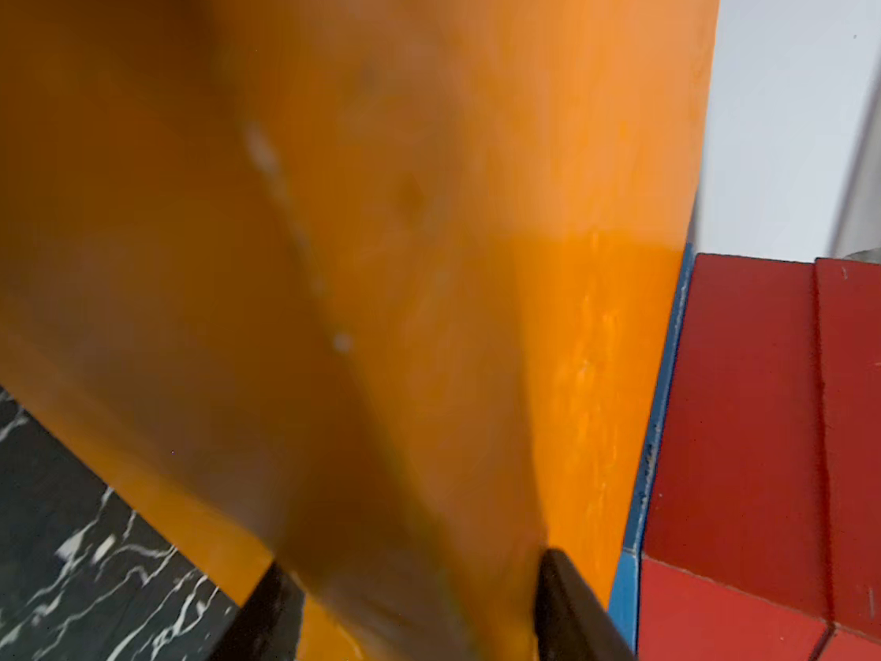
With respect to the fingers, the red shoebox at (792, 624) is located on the right.
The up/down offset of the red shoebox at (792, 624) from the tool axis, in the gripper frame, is 15.7 cm down.
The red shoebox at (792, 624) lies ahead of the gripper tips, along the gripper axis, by 9.0 cm.
